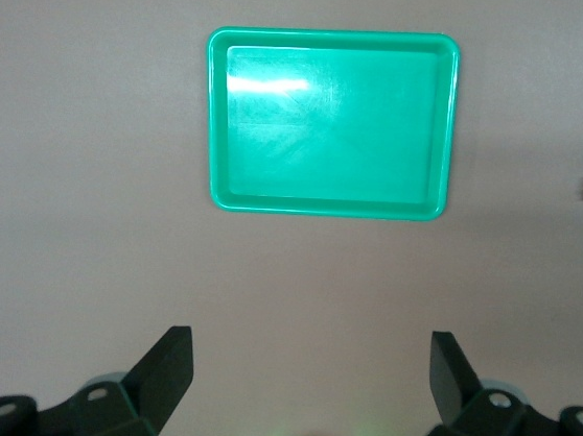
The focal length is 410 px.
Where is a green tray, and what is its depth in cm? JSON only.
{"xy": [330, 121], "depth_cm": 57.8}
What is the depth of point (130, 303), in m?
0.65
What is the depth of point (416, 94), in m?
0.56
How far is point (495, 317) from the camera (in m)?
0.63
